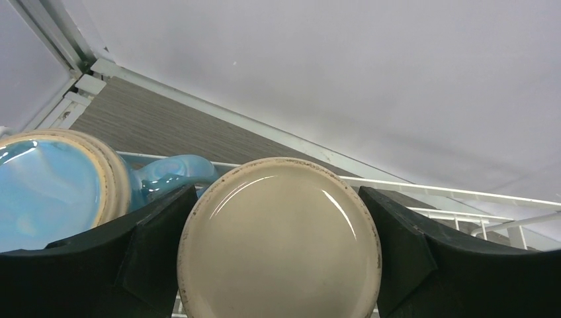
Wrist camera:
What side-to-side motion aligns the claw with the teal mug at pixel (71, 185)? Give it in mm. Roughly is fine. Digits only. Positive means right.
-93
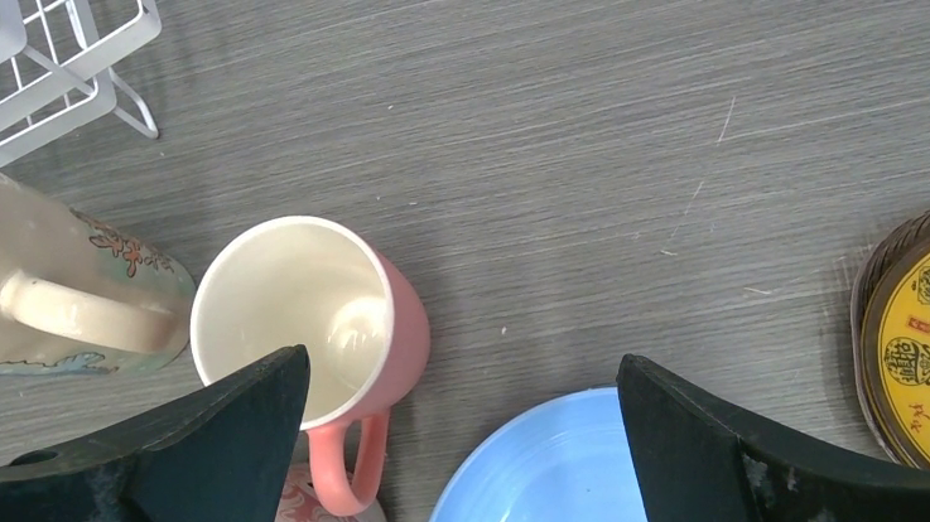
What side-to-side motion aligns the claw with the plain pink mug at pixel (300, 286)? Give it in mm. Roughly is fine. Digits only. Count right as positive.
-76
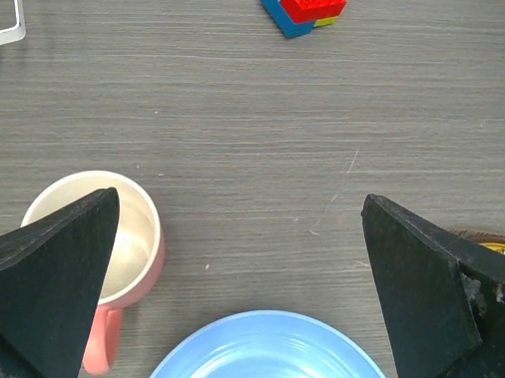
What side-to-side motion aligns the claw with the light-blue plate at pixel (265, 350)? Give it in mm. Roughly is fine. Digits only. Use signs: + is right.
18
